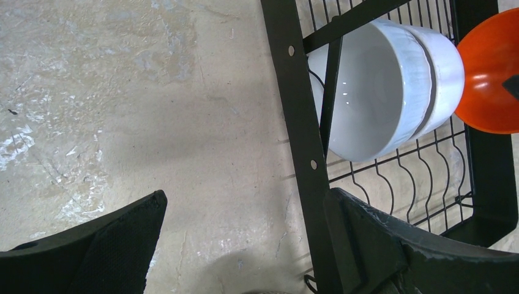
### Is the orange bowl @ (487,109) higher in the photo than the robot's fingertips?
Yes.

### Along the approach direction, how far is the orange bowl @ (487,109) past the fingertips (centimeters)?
The axial distance from the jaws to the orange bowl @ (487,109) is 12.8 cm.

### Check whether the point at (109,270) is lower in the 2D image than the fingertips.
Yes.

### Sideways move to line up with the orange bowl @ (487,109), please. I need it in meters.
The lateral shift required before the jaws line up with the orange bowl @ (487,109) is 0.238 m right.

